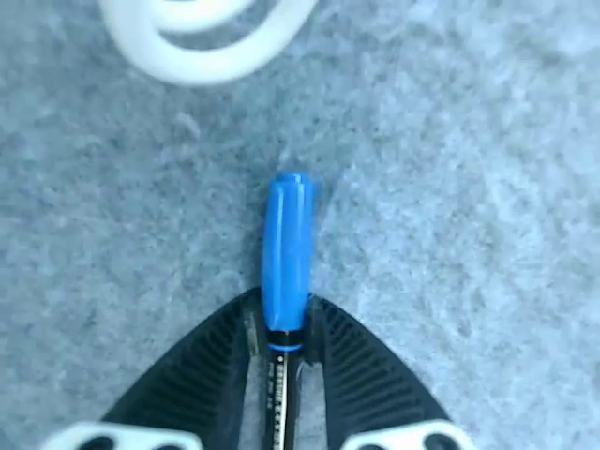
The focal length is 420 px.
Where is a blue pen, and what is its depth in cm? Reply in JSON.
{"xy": [285, 235], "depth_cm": 10.3}
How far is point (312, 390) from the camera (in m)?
0.12
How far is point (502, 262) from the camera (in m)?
0.12
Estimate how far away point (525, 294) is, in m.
0.12
